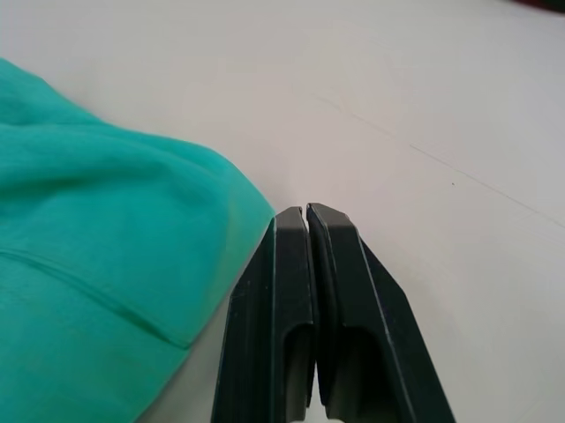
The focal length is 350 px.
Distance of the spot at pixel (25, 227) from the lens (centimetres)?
12.8 cm.
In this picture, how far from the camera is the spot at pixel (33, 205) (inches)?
5.2 in.
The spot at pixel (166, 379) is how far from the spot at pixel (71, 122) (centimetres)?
12.4 cm.
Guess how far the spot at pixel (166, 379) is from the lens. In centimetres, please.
10.6 cm.
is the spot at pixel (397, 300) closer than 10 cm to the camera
Yes.
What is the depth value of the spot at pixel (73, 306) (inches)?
4.4 in.
